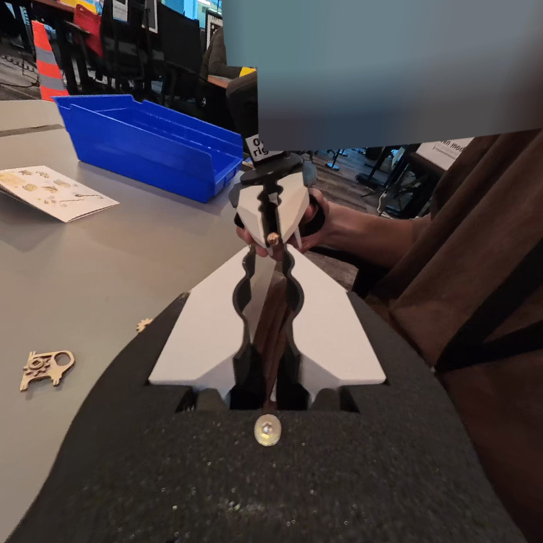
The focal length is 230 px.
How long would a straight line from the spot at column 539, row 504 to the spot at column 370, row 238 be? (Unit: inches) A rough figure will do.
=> 11
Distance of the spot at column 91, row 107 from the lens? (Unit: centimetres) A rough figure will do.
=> 45
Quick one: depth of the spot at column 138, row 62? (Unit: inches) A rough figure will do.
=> 95
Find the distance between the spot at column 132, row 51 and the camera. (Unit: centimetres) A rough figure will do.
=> 231
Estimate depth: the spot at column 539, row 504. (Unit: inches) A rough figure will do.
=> 5
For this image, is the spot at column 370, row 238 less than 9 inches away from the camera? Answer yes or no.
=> no
